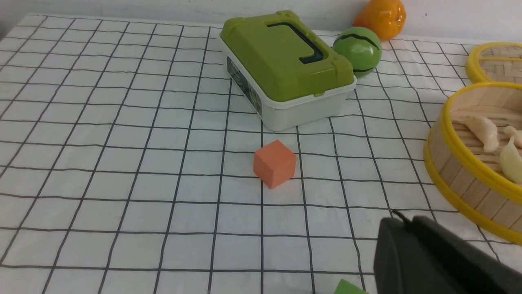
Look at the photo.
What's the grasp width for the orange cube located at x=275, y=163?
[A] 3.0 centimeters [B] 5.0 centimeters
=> [B]
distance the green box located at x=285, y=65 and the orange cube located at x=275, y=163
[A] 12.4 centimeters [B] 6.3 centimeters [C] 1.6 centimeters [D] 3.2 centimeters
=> [A]
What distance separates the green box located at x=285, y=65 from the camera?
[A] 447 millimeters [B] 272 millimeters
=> [A]
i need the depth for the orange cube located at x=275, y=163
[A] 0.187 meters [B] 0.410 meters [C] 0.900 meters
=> [B]
